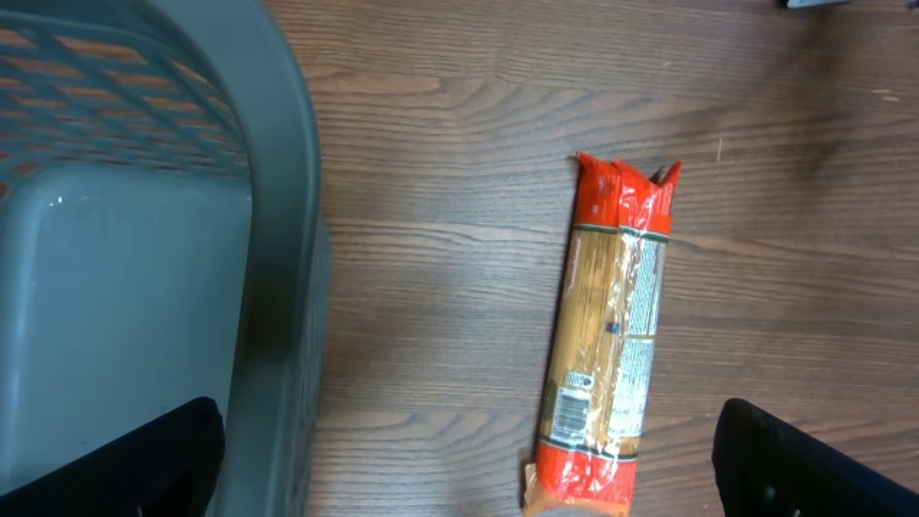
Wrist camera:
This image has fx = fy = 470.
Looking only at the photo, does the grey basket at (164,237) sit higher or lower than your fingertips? Higher.
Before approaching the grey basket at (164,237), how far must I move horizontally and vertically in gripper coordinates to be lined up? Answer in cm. 23.1 cm left; 7.1 cm down.
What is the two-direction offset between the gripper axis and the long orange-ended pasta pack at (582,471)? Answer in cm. 9.9 cm right; 24.8 cm down.
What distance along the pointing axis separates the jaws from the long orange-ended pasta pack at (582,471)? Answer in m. Approximately 0.193 m.
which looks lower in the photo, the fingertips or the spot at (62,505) The spot at (62,505).
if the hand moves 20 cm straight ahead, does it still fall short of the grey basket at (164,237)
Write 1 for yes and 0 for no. 1
